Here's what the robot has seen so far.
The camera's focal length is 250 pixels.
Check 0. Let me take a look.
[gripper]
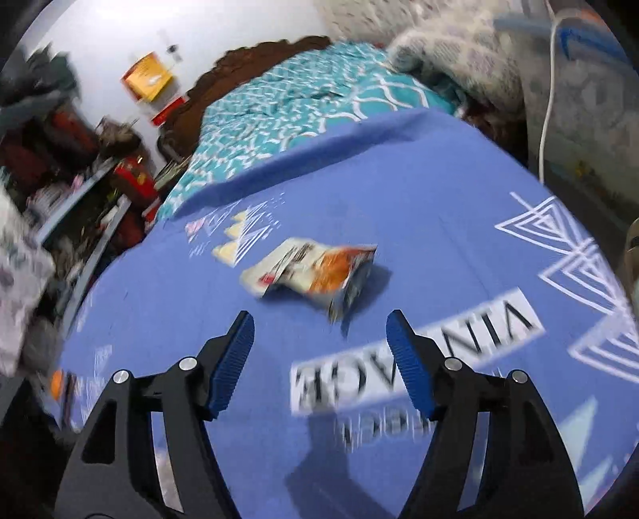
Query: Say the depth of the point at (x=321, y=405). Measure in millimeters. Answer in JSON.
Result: {"value_mm": 145}
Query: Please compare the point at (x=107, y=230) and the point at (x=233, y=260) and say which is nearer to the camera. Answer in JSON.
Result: {"value": "point at (x=233, y=260)"}
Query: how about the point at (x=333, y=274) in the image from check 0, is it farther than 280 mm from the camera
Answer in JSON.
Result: {"value": false}
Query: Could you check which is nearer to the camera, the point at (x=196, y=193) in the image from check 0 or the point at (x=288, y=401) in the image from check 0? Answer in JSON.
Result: {"value": "point at (x=288, y=401) in the image from check 0"}
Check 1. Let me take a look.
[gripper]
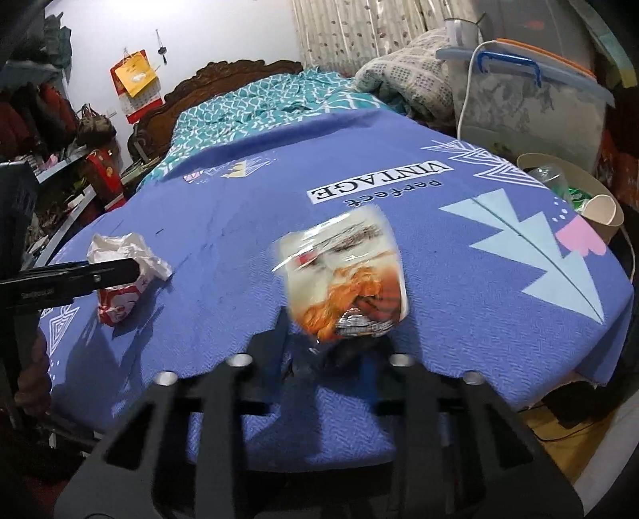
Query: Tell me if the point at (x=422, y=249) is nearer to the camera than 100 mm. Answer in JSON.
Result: {"value": false}
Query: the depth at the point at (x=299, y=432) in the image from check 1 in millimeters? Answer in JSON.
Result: {"value_mm": 90}
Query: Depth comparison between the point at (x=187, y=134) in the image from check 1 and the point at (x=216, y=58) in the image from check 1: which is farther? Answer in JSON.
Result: {"value": "point at (x=216, y=58) in the image from check 1"}
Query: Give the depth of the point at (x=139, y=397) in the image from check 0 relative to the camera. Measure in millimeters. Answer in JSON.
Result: {"value_mm": 57}
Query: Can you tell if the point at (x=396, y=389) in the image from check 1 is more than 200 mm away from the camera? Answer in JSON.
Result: {"value": false}
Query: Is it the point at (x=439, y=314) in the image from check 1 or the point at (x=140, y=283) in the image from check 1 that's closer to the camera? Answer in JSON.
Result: {"value": "point at (x=439, y=314) in the image from check 1"}
